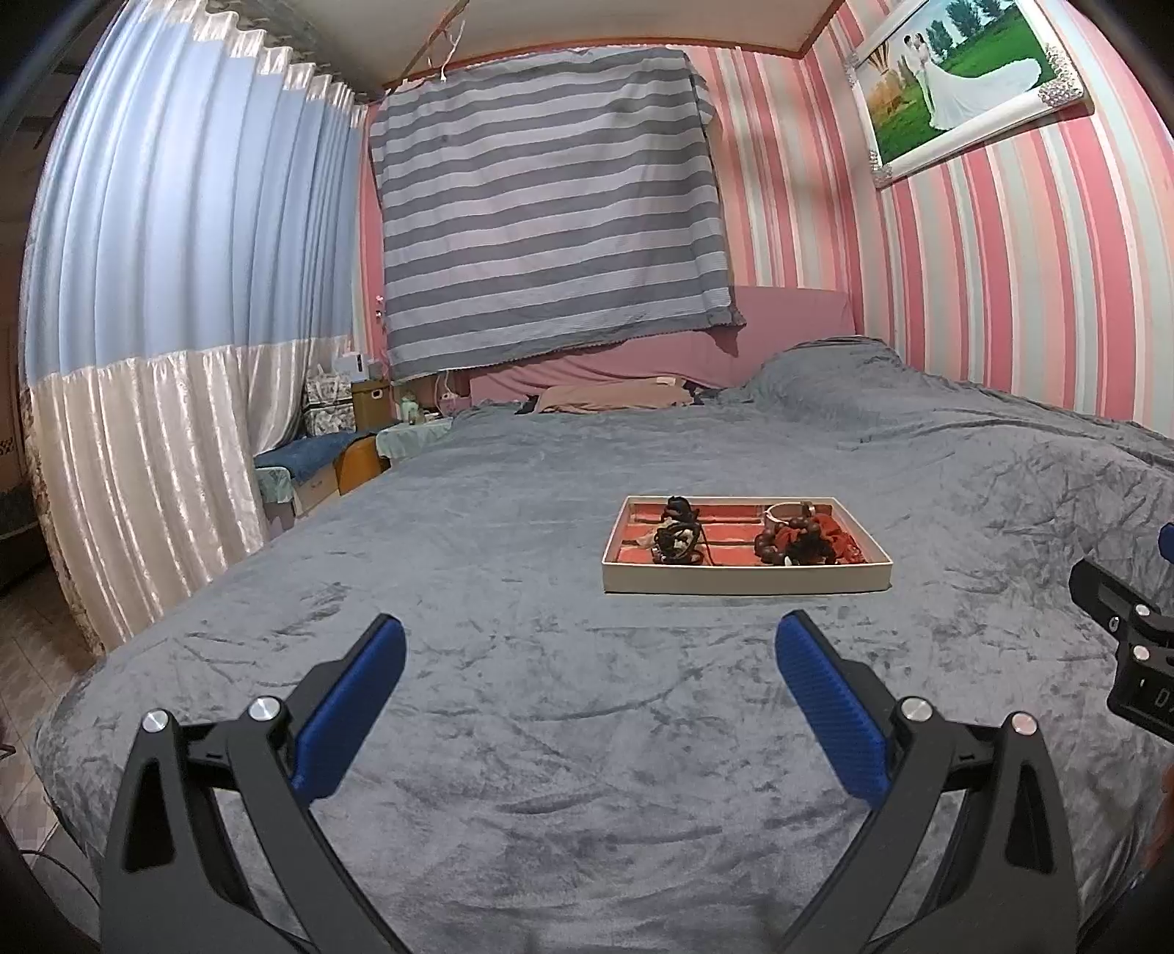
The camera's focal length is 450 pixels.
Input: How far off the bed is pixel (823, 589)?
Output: 0.000 m
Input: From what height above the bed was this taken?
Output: 0.258 m
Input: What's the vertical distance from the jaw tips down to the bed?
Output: 0.187 m
